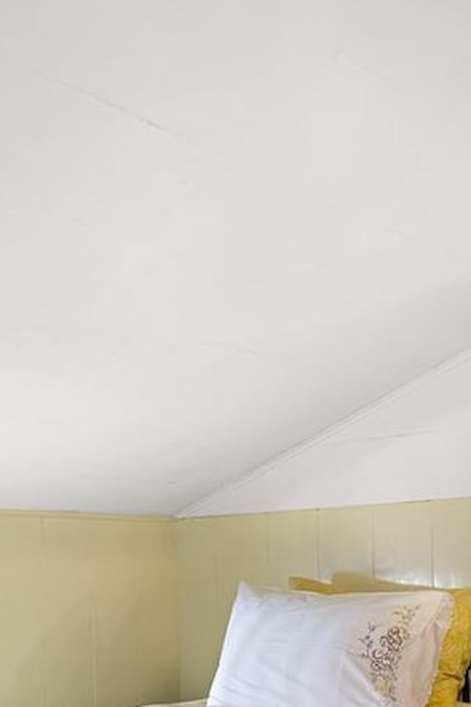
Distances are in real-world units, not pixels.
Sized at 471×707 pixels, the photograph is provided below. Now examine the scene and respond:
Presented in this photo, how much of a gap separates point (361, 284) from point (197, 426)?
2.68 feet

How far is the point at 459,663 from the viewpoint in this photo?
9.60 feet

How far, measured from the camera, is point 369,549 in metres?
3.47

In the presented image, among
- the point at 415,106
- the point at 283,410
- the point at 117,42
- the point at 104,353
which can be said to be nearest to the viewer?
the point at 117,42

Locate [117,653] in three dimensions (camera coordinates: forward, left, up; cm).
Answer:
(371, 43, -109)

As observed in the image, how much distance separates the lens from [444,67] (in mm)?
1955

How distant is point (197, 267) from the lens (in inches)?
92.8

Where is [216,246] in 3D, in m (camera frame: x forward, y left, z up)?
(2.30, 0.04, 0.22)

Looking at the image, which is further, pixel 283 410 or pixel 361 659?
pixel 283 410

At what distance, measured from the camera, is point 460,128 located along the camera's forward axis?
213cm

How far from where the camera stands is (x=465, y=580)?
3.24 meters

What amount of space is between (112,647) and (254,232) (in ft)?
6.49

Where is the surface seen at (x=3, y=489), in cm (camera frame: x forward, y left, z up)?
(319, 71, -41)

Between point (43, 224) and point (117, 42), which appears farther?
point (43, 224)

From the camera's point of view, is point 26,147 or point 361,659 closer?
point 26,147

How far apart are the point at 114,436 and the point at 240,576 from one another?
1.02m

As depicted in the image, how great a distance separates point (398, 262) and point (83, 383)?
0.83 metres

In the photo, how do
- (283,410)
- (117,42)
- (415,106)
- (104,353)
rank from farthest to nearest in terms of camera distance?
(283,410), (104,353), (415,106), (117,42)

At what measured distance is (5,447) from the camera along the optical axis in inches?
114

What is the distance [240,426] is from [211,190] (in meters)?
1.31

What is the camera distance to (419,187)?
90.3 inches

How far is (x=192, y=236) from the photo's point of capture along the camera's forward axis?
2245 millimetres

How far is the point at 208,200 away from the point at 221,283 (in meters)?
0.33
